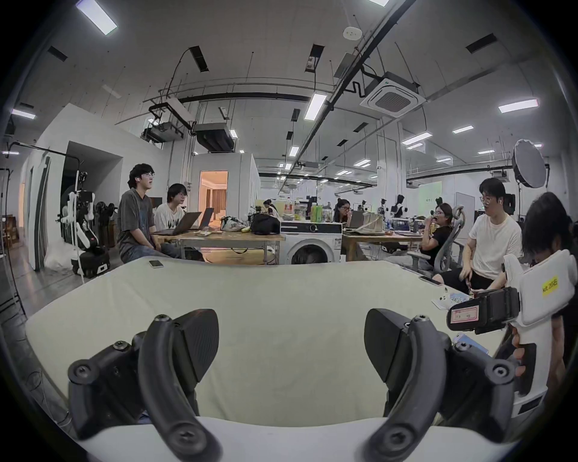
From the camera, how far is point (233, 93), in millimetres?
3039 millimetres
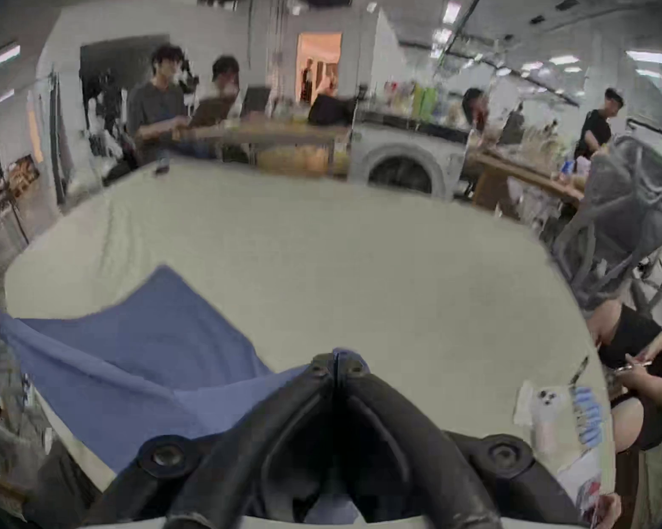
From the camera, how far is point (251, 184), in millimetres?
959 millimetres
